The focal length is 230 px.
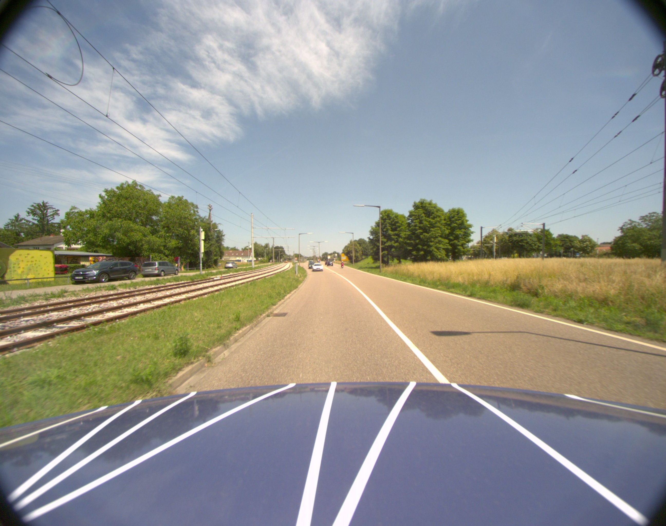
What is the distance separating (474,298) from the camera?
9.42 metres

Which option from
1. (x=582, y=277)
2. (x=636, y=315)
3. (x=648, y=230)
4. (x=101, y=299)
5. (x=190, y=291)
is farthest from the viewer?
(x=648, y=230)

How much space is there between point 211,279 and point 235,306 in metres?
16.7

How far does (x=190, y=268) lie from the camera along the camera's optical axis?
41.8 meters

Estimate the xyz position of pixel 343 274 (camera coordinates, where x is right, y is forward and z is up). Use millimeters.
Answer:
(1386, 34295, -1255)

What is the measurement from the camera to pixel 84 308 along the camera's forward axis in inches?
330

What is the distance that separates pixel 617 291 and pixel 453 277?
25.1 feet

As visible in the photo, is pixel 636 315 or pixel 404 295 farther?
pixel 404 295

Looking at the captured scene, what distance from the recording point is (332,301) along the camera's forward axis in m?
10.1

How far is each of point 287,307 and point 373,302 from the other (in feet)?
11.9

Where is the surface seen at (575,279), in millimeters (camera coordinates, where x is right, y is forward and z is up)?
(9283, 9015, -539)

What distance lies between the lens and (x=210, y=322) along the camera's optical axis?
5.64 meters

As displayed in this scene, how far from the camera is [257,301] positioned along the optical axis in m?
8.84

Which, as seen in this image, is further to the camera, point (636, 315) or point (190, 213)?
point (190, 213)

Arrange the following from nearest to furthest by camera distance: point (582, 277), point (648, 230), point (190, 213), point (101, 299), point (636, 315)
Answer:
point (636, 315), point (582, 277), point (101, 299), point (190, 213), point (648, 230)

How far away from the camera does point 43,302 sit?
30.4ft

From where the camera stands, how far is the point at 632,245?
51795mm

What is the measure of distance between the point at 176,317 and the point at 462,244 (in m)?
40.3

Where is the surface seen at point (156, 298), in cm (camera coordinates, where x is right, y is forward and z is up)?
(-813, 1067, -148)

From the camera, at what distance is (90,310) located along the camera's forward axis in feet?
27.8

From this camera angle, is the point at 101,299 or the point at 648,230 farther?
the point at 648,230

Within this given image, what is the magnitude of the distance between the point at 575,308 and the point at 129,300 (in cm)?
1647

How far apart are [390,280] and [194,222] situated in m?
33.2
